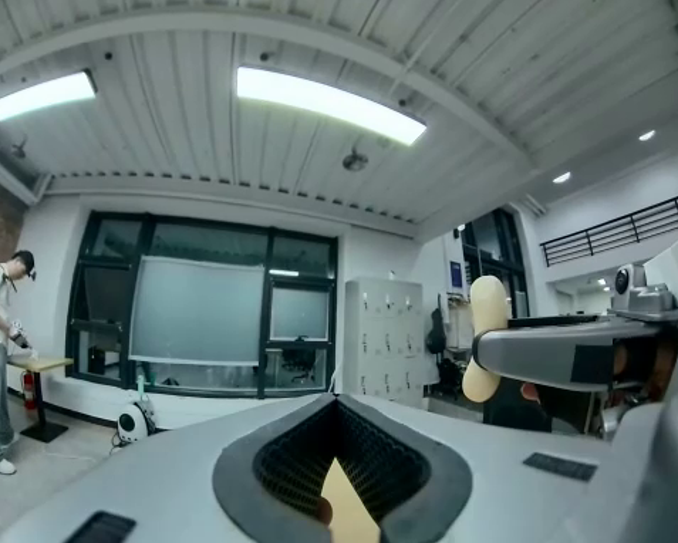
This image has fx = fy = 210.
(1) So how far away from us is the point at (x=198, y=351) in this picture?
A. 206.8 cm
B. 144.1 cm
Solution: A
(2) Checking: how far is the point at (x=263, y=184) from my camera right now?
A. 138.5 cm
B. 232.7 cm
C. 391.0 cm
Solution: B
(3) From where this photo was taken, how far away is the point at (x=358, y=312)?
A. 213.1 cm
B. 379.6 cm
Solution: A
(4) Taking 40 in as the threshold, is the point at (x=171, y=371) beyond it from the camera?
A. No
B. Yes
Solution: B
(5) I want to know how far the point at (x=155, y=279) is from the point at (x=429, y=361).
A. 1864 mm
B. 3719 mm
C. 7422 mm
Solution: B
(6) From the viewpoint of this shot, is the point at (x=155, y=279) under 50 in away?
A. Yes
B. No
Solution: B
